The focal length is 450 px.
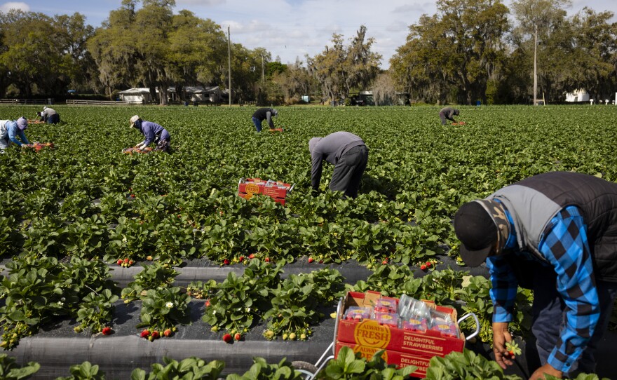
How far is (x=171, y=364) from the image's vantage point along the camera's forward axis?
109 inches

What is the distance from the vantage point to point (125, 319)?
414 cm

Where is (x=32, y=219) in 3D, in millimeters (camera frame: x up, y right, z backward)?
(-439, -4061, -6648)

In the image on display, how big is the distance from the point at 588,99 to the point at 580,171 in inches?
3206

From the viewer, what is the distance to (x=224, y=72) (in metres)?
65.8

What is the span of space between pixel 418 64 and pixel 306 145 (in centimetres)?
4769

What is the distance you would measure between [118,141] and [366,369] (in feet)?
47.4

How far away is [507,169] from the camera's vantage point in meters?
9.65

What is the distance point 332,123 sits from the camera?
960 inches

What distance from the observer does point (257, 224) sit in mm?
5961

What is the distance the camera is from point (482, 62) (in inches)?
2160

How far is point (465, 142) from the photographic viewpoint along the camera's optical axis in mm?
14336

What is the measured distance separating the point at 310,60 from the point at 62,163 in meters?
63.0

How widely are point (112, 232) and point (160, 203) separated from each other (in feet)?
4.17

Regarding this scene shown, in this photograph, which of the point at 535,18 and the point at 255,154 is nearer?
the point at 255,154

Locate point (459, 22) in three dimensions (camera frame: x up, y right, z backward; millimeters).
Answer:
(21223, 19097, -57094)

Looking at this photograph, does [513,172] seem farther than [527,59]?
No

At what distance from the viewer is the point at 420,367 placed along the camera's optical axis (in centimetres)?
303

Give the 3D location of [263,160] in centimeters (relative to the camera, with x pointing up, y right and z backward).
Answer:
(70, -109, -1089)

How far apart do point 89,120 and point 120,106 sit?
25.8 metres

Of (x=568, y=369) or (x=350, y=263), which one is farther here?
(x=350, y=263)

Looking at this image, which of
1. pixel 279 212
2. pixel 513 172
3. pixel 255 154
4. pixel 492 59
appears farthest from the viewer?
pixel 492 59

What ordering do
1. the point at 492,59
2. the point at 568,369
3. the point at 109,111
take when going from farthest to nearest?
the point at 492,59
the point at 109,111
the point at 568,369
